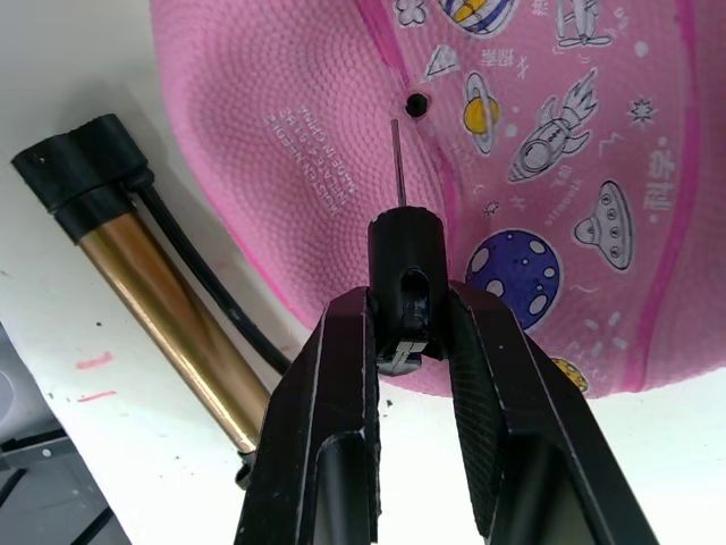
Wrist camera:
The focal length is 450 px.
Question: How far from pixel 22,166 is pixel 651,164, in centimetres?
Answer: It's about 22.3 cm.

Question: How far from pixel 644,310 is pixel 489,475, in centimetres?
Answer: It's about 4.9 cm.

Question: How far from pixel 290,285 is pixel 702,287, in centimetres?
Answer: It's about 9.5 cm.

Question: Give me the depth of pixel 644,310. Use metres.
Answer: About 0.088 m from the camera.

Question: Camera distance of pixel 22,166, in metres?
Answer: Roughly 0.185 m.

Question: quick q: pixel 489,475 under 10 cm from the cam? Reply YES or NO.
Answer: YES

